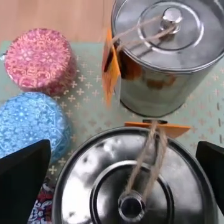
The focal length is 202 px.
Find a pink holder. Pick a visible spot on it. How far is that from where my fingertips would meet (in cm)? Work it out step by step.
Where the fingertips would meet: pixel (122, 149), depth ≈ 11.0 cm
Pink holder: pixel (40, 59), depth ≈ 18.1 cm
Forward = object depth - fingertip depth = 18.1 - 11.0 = 7.1 cm
Right of the fingertips ≈ -6.7 cm
Down from the fingertips ≈ -6.8 cm
Distance = √(forward² + right² + down²) = √(7.1² + (-6.7)² + (-6.8)²) = 11.9 cm
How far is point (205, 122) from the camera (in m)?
0.192
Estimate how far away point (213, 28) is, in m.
0.123
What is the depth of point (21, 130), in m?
0.161
